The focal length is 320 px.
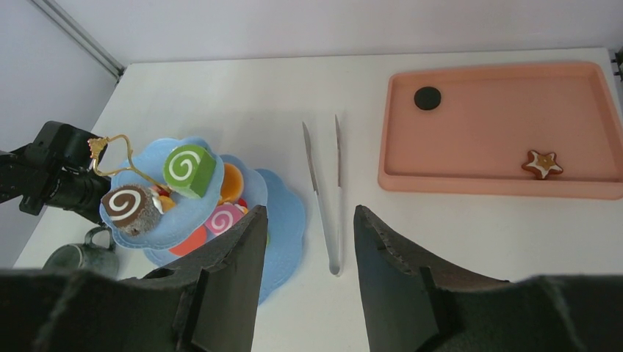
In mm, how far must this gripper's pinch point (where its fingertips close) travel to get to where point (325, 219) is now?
394

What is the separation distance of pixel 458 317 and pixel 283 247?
0.491 m

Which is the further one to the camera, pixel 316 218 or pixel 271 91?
pixel 271 91

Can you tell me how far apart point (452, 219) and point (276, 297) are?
0.302 m

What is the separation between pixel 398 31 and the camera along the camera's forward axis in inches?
24.47

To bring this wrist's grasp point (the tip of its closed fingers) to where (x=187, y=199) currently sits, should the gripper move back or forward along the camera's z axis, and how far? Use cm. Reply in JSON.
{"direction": "forward", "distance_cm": 23.0}

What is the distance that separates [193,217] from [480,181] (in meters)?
0.405

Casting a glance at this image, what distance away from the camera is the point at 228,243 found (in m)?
0.097

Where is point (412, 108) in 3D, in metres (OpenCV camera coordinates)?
(0.180, -0.124, 0.578)

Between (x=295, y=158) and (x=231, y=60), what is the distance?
1.145 feet

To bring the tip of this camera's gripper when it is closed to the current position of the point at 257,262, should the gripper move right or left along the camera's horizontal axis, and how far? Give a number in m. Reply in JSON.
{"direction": "left", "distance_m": 0.020}

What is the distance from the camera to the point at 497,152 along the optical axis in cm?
50.4

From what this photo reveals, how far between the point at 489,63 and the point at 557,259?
1.206 ft

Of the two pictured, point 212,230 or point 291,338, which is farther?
point 291,338

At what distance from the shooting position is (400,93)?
0.597 metres

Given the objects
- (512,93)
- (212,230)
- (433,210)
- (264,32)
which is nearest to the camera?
(212,230)

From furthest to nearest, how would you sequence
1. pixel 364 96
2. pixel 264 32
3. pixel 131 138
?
pixel 131 138
pixel 264 32
pixel 364 96

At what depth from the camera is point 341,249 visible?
510mm

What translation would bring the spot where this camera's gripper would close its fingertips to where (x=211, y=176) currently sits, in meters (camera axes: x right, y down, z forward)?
(-0.124, -0.017, 0.236)

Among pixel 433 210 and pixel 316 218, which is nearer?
pixel 433 210

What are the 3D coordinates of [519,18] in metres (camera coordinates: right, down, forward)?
(0.360, -0.276, 0.548)

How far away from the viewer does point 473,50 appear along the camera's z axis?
620mm

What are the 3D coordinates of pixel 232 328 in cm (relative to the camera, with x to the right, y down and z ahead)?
(-2.2, 4.1, 8.4)

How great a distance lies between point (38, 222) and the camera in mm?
730

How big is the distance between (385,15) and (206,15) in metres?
0.381

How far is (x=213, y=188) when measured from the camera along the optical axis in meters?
0.380

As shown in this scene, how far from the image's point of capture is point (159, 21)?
0.723 metres
